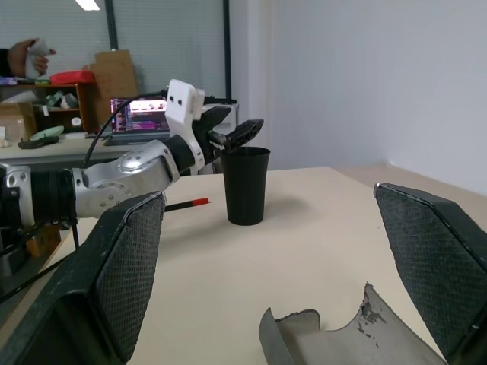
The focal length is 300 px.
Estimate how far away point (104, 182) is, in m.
0.34
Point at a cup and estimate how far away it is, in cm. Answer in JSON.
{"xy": [239, 185], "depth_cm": 46.0}
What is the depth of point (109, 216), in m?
0.07
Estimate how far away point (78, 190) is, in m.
0.33
